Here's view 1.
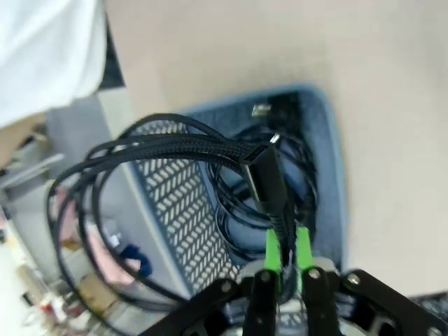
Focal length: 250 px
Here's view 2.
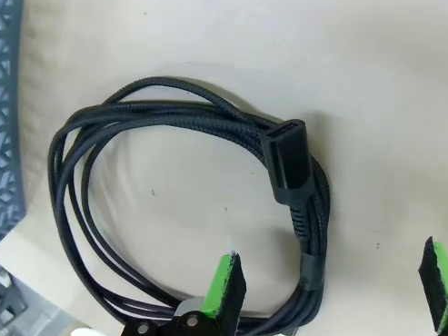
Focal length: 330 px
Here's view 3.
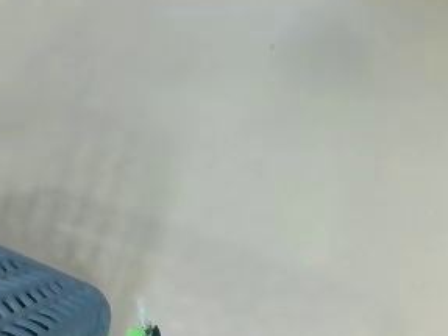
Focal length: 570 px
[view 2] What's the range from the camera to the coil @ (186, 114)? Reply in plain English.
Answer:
The camera is 151 millimetres from the coil @ (186, 114).
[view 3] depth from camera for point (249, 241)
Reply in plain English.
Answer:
306 millimetres or so.
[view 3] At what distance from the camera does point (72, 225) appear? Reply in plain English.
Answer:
Close to 324 millimetres.
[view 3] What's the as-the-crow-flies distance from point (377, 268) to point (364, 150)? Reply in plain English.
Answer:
Roughly 63 millimetres in a straight line.
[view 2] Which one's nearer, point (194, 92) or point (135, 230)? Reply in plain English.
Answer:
Point (194, 92), by the look of it.
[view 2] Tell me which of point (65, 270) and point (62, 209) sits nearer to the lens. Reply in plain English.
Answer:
Pretty sure it's point (62, 209).
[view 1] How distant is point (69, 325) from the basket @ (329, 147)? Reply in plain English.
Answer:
It's about 2788 millimetres.
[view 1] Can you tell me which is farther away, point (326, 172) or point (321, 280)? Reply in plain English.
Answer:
Point (326, 172) is further away.
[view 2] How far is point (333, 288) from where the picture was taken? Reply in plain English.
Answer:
The camera is 180 millimetres from point (333, 288).
